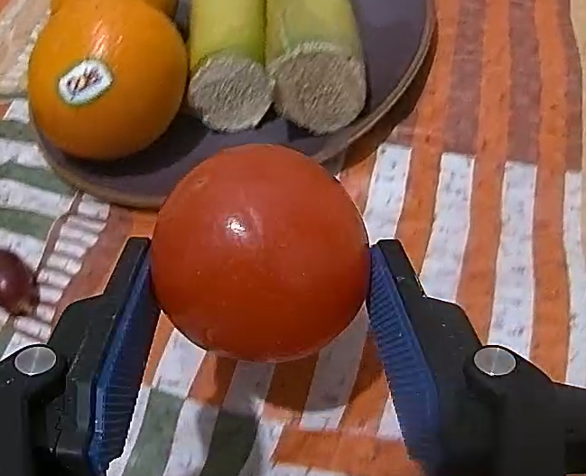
point (319, 385) observed depth - 158 millimetres
deeper object, point (46, 441) vs point (245, 86) - point (245, 86)
nearer of point (351, 387) and point (310, 215) - point (310, 215)
more distant of point (127, 268) / point (549, 186) - point (549, 186)
point (549, 186) distance from point (46, 441) - 179 millimetres
range point (319, 385) to point (127, 268) - 73 millimetres
spatial distance point (245, 86) to point (310, 215) - 110 millimetres
